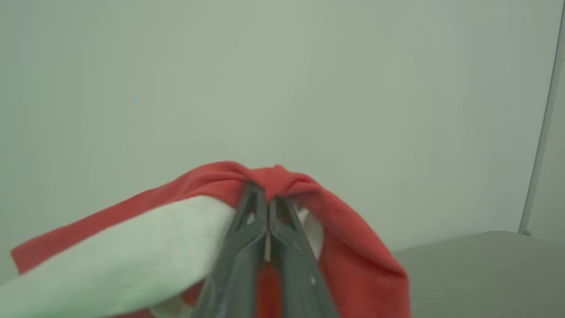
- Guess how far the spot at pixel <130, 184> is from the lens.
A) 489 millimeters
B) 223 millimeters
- A
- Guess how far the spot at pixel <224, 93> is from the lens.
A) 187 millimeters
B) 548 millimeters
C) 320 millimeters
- B
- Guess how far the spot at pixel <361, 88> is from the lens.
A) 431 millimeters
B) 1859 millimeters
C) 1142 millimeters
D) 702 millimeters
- D
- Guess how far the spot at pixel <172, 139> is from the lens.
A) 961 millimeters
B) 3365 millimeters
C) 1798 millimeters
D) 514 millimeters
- D
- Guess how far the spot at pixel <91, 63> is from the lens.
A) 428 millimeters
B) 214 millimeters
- A
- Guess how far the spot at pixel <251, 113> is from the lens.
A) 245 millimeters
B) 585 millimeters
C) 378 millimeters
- B
